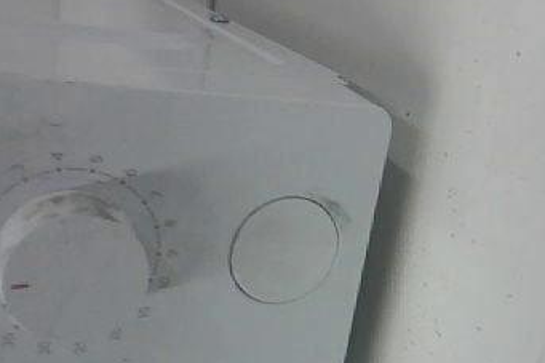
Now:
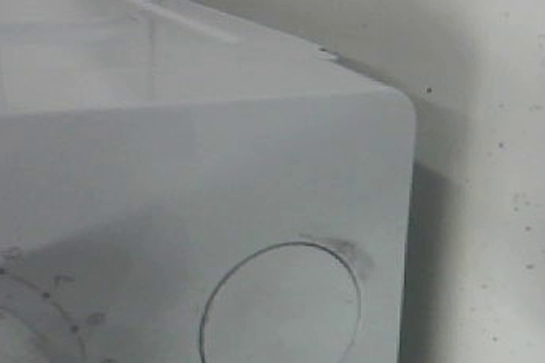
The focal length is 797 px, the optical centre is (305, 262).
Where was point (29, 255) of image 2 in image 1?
[140, 174]
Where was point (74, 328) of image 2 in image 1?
[157, 226]
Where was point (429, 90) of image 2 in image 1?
[406, 114]
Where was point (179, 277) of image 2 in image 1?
[225, 206]
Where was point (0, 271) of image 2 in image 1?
[122, 181]
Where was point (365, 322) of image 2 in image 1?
[340, 260]
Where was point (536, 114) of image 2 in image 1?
[466, 137]
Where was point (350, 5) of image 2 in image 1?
[363, 49]
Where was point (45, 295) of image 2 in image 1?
[144, 201]
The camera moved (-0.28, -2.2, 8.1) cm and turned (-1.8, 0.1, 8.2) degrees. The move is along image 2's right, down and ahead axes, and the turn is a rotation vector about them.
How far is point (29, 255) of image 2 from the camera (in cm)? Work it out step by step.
Match in image 1: (140, 174)
Lens distortion: small
Without the rotation = (140, 174) rotated by (1.8, -0.1, -8.2) degrees = (125, 173)
Shift in x = 125 - 29 = 96 px
Pixels from centre = 125 - 305 = -180 px
Depth = (focal length * move right - pixels from centre * move ahead) / shift = (797 * (-0.28) - (-180) * 8.1) / 96 = (-223.16 - (-1458)) / 96 = 1234.84 / 96 = 12.9 cm
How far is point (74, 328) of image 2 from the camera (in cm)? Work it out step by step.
Match in image 1: (157, 226)
Lens distortion: small
Without the rotation = (157, 226) rotated by (1.8, -0.1, -8.2) degrees = (150, 223)
Shift in y = 223 - 328 = -105 px
Pixels from centre = 223 - 262 = -39 px
Depth = (focal length * move down - pixels from centre * move ahead) / shift = (797 * (-2.2) - (-39) * 8.1) / (-105) = (-1753.4 - (-315.9)) / (-105) = -1437.5 / (-105) = 13.7 cm
